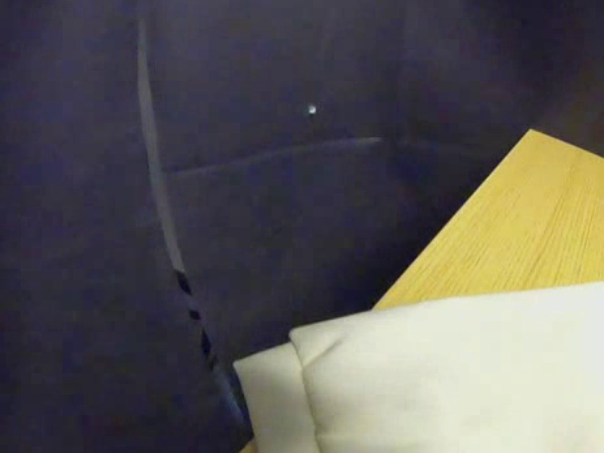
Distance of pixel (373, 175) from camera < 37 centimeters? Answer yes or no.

no

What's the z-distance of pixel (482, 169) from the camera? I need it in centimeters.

Depth: 51.0 centimeters.

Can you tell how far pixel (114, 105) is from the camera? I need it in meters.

0.355 meters.

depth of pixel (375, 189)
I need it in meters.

The depth is 0.571 meters.

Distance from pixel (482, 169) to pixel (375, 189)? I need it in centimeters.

15.0 centimeters or so.

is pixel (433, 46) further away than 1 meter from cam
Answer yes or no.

no

